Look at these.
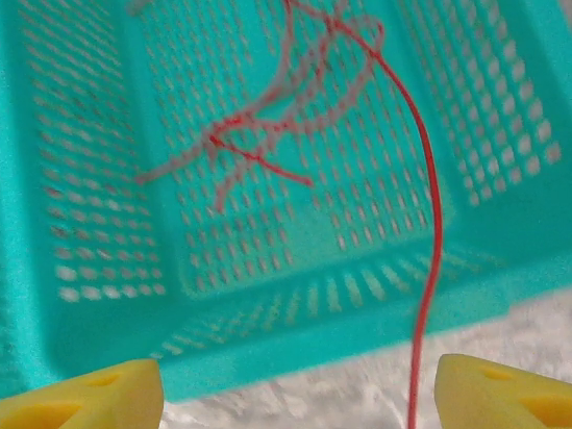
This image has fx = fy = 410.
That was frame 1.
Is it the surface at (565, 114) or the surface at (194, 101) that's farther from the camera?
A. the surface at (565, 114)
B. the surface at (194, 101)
B.
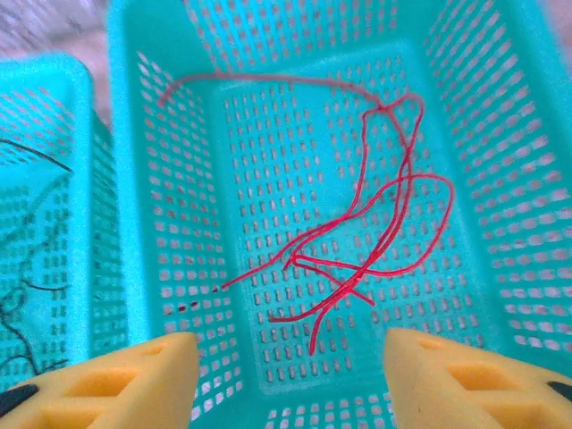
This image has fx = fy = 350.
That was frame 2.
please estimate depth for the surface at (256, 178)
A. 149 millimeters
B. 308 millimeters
B.
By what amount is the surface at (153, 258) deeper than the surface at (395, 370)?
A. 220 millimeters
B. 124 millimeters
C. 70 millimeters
B.
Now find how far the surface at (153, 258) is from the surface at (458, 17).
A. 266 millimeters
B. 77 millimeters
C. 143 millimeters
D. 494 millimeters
A.
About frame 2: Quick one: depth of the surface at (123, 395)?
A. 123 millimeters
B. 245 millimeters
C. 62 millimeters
C.
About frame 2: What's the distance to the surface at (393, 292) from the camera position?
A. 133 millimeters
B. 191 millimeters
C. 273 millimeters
C.
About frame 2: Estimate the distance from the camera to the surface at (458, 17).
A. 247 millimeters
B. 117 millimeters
A.
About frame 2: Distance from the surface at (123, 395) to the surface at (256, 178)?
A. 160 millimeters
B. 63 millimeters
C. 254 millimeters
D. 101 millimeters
C.
